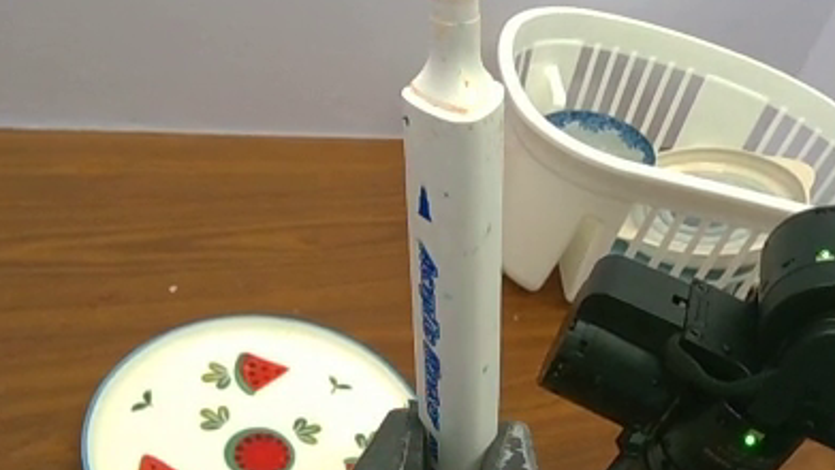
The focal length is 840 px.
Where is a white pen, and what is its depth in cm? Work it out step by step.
Position in the image: (453, 251)
Edges: (411, 239), (500, 239)
Span in pixels = 500 - 411 = 89 px
Physical span ~ 1.2 cm
Distance = focal length * physical span / span in pixels = 840 * 1.2 / 89 = 11.3 cm
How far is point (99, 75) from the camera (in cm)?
68.5
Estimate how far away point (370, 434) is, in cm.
53.9
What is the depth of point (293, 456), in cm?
50.8
